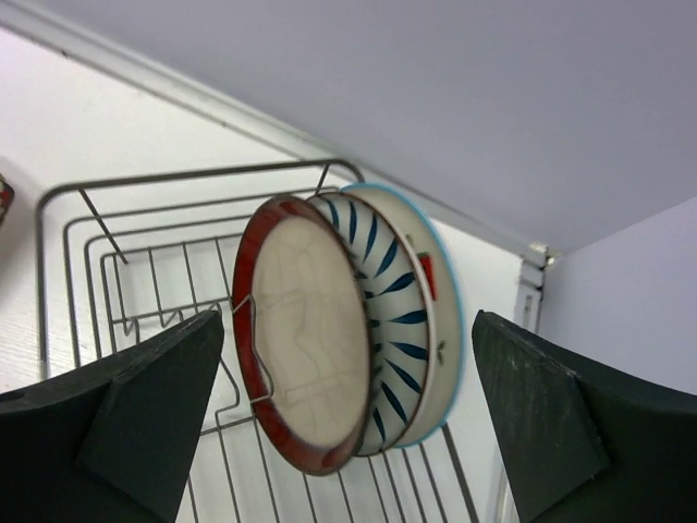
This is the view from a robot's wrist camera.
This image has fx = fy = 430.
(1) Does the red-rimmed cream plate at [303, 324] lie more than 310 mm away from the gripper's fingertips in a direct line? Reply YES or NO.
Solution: NO
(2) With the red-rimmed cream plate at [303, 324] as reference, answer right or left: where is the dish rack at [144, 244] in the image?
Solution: left
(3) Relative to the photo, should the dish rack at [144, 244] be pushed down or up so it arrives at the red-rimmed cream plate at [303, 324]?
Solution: down
